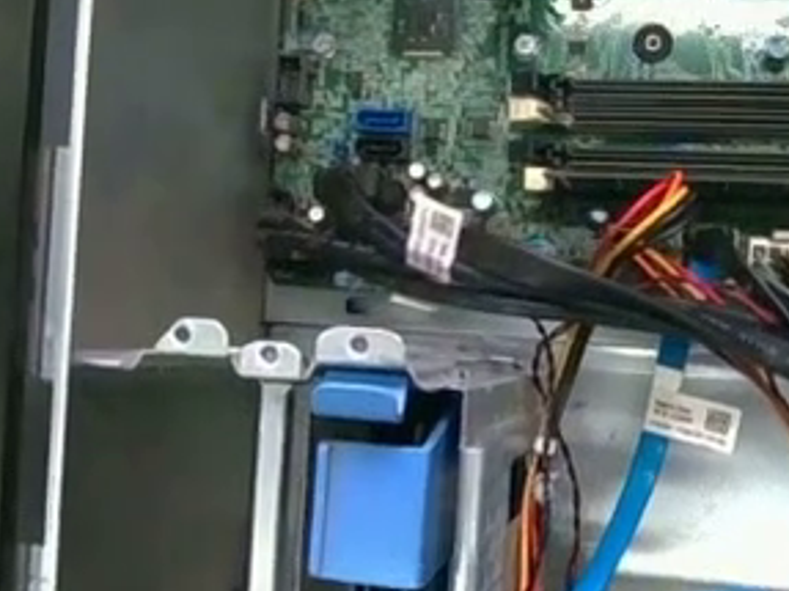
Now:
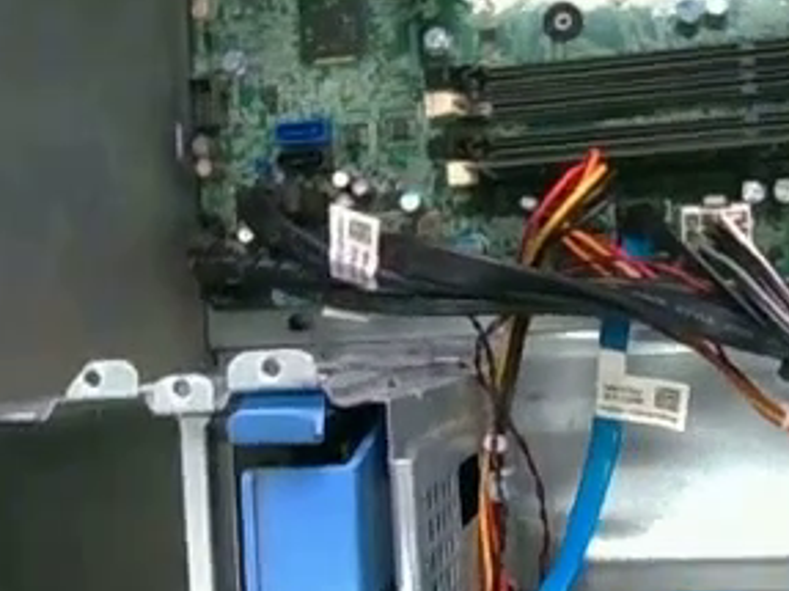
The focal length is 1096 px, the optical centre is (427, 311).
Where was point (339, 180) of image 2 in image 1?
[415, 171]
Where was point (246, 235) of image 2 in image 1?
[316, 214]
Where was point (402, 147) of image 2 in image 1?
[480, 146]
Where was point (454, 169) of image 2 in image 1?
[532, 174]
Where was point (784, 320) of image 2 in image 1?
out of view
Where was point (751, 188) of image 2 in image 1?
out of view
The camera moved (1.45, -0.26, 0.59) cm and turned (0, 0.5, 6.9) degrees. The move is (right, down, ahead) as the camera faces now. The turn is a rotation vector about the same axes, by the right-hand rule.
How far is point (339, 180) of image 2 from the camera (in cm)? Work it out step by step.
Same point in image 1: (415, 171)
Lens distortion: small
Corrected for the turn = (415, 171) rotated by (0, -0.5, -6.9) degrees = (389, 174)
Shift in x = 389 - 339 = 50 px
Pixels from centre = 389 - 427 = -38 px
Depth = (focal length * move right - pixels from centre * move ahead) / shift = (1096 * 1.45 - (-38) * 0.59) / 50 = (1589.2 - (-22.42)) / 50 = 1611.62 / 50 = 32.2 cm
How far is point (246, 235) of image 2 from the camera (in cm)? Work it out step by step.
Same point in image 1: (316, 214)
Lens distortion: small
Corrected for the turn = (316, 214) rotated by (0, -0.5, -6.9) degrees = (295, 229)
Shift in x = 295 - 246 = 49 px
Pixels from centre = 295 - 427 = -132 px
Depth = (focal length * move right - pixels from centre * move ahead) / shift = (1096 * 1.45 - (-132) * 0.59) / 49 = (1589.2 - (-77.88)) / 49 = 1667.08 / 49 = 34.0 cm
